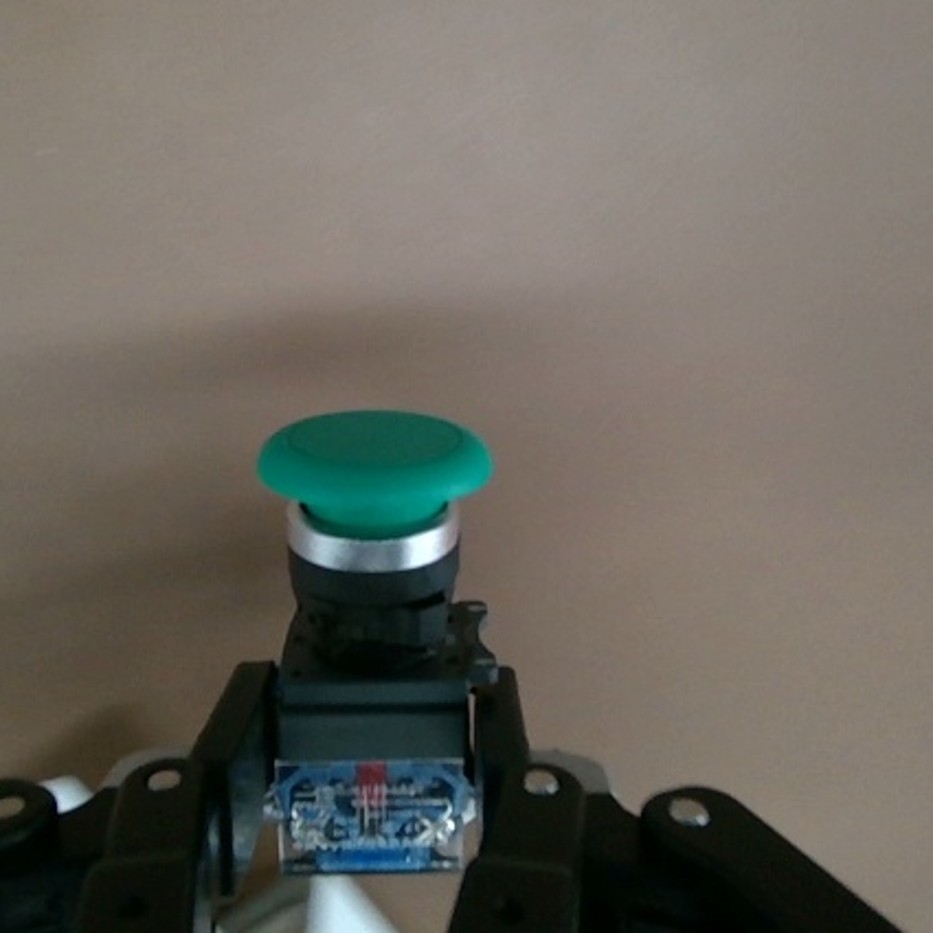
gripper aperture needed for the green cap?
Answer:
Edge to edge, the green cap spans 39 millimeters.
